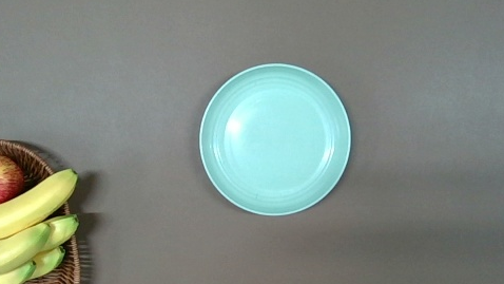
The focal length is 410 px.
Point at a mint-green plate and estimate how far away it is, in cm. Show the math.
Position in the image: (274, 136)
Edge pixels: (221, 193), (328, 86)
Span in pixels = √((328 − 221)² + (193 − 86)²) = 151 px
Actual span ≈ 19.8 cm
Depth = focal length × actual span / span in pixels = 410 × 19.8 / 151 = 53.8 cm
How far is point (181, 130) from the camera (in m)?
0.565
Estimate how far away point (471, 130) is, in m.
0.553
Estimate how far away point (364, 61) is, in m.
0.545
